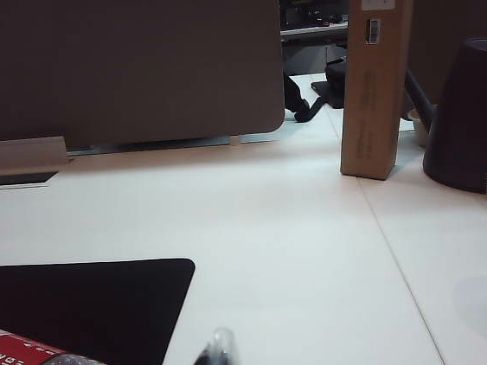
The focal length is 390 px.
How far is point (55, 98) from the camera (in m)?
0.739
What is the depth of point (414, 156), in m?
0.635
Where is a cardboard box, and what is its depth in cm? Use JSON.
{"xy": [373, 86], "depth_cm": 51.9}
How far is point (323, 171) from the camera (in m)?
0.614
